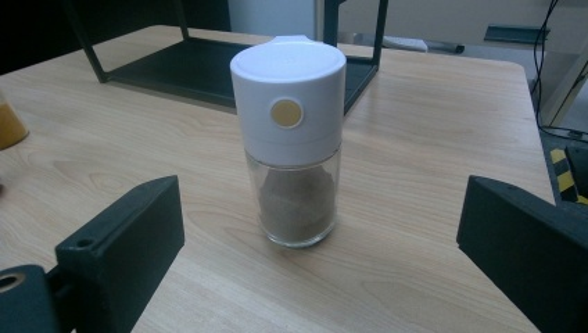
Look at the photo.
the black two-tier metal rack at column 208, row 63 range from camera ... 54.3 cm
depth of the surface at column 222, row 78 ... 48.1 cm
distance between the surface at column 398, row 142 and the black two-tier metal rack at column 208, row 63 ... 37.3 cm
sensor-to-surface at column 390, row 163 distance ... 31.5 cm
